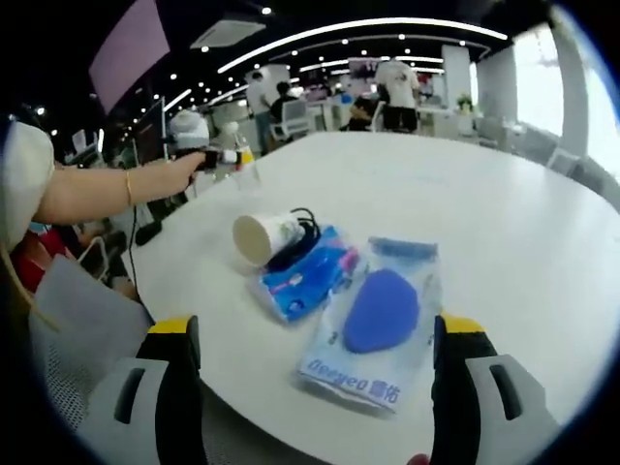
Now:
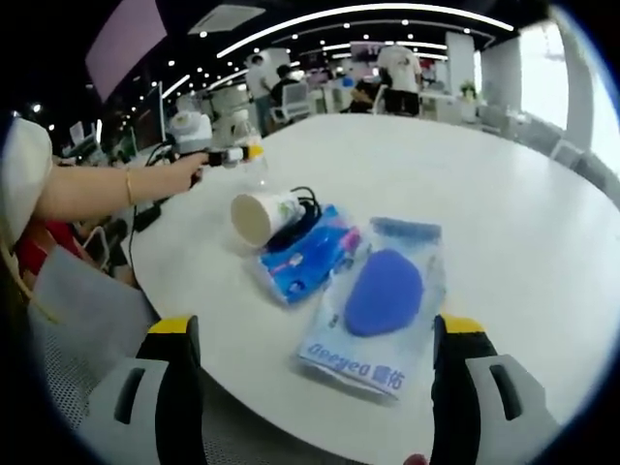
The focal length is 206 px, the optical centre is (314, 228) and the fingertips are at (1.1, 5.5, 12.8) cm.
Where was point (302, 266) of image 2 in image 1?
[302, 286]
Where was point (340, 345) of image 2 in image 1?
[339, 361]
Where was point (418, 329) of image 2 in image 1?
[415, 345]
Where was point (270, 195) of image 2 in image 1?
[271, 216]
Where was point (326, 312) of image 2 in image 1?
[326, 330]
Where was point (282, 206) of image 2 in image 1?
[282, 227]
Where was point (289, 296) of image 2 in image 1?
[289, 315]
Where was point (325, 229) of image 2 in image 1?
[324, 249]
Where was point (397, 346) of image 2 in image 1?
[394, 362]
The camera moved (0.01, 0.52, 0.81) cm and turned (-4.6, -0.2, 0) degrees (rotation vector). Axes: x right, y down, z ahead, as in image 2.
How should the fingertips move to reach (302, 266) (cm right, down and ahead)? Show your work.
Same point in image 1: (302, 286)
Lens distortion: small
Without the rotation = (302, 286) rotated by (4.6, 0.2, 0) degrees = (303, 268)
Shift in y = 268 − 266 = 2 px, too small to triangulate
Estimated depth ≈ 24.3 cm
Right of the camera = (x − centre x) × depth / focal length = (302 − 314) × 24.3 / 206 = -1.4 cm
Down from the camera = (y − centre y) × depth / focal length = (266 − 228) × 24.3 / 206 = 4.5 cm
From the fingertips = (right, down, depth) − fingertips = (-1.4, 4.5, 24.3) − (1.1, 5.5, 12.8) = (-2.5, -1.0, 11.5) cm
Between the fingers? no
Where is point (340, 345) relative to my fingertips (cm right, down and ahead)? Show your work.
Same point in image 1: (339, 361)
Lens distortion: too large to triangulate
Estimated depth ≈ 16.8 cm
Right of the camera ≈ 2.5 cm
Down from the camera ≈ 10.8 cm
From the fingertips = (right, down, depth) − fingertips = (2.5, 10.8, 16.8) − (1.1, 5.5, 12.8) = (1.4, 5.3, 4.0) cm
Between the fingers? no
